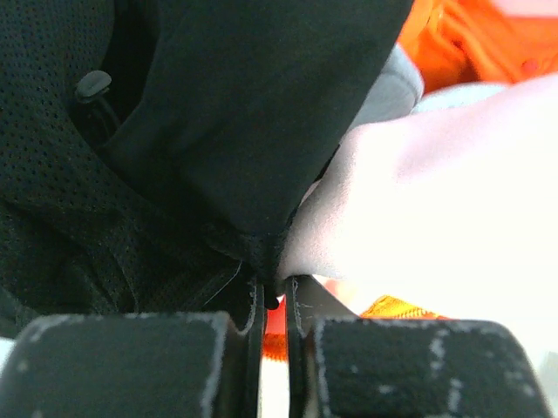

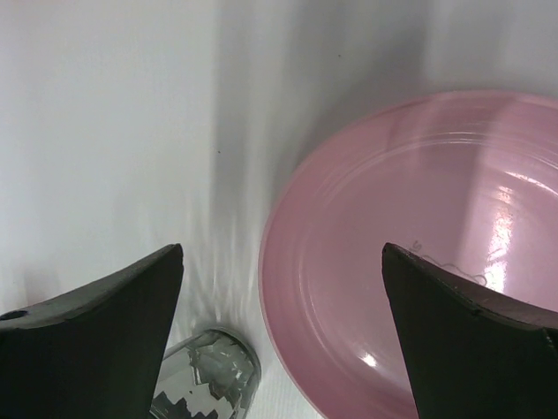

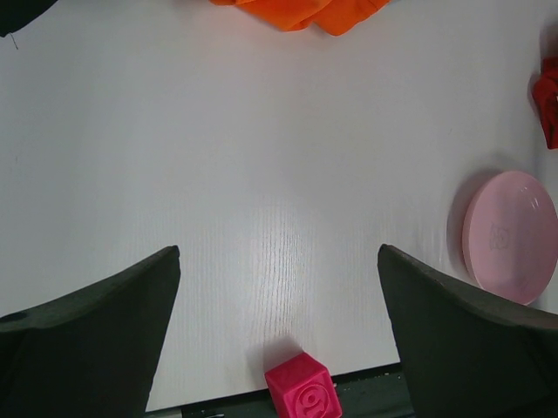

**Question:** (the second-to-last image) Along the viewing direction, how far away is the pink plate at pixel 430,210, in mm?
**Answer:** approx. 178 millimeters

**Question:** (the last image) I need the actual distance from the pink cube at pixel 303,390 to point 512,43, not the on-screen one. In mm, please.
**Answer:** approx. 591 millimeters

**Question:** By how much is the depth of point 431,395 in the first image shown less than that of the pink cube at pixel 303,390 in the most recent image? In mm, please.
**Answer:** 302 millimeters

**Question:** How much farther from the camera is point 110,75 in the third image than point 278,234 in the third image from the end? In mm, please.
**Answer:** 197 millimeters

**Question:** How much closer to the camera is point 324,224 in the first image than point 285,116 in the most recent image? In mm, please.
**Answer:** 264 millimeters

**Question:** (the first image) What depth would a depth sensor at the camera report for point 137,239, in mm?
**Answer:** approx. 130 millimeters

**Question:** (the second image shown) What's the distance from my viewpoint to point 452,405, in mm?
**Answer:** approx. 87 millimeters

